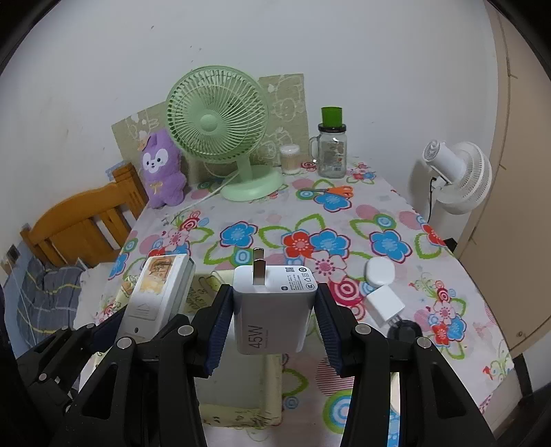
Looking through the camera, the yellow fabric box at x=241, y=385 is about 7.9 inches away.
The camera is separated from the spot at pixel x=273, y=55 by 16.3 inches.
The camera sees the table at x=379, y=213 at a depth of 15.9 inches.
Measured from the camera, the spot at pixel x=104, y=190 is 21.1 inches away.
